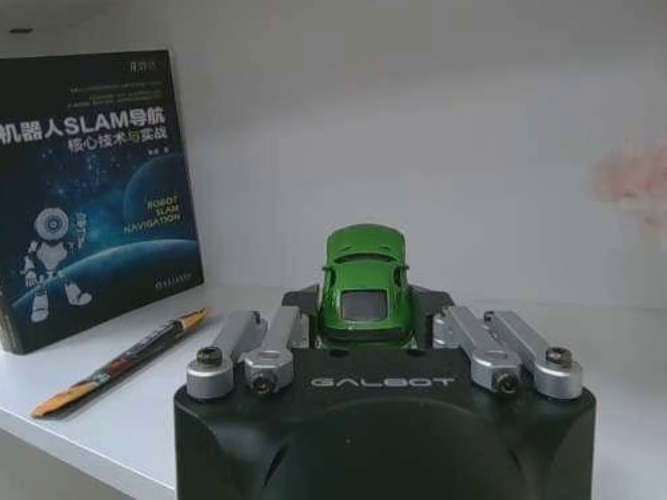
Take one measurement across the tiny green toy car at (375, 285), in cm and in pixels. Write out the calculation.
Actual size ≈ 3.0 cm
Opposite edges: (324, 285), (407, 285)
Size in pixels = 407 - 324 = 83 px
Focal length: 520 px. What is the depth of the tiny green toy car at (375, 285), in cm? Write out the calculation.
Depth = focal length · actual size / size in pixels = 520 · 3.0 / 83 = 18.8 cm
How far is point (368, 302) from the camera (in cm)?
18.2
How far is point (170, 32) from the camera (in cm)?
53.3
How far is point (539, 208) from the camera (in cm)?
34.6
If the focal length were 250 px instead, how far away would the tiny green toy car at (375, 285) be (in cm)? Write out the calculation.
Depth = focal length · actual size / size in pixels = 250 · 3.0 / 83 = 9.0 cm
